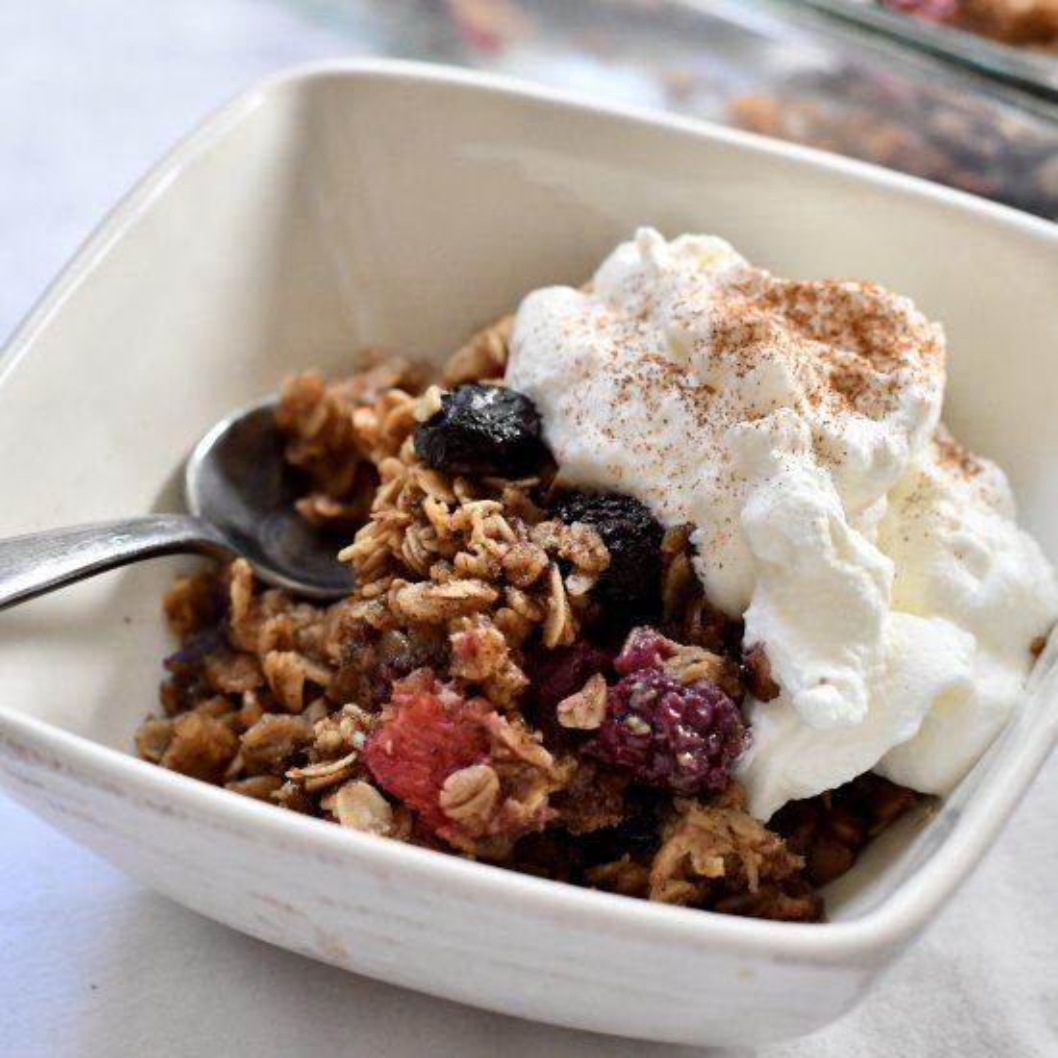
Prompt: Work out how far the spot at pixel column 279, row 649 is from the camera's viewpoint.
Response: About 27.3 cm.

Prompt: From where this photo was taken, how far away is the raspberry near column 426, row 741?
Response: About 24.3 cm.

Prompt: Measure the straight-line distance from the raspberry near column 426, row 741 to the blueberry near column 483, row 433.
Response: About 4.1 cm.

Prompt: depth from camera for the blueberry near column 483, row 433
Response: About 26.3 cm.

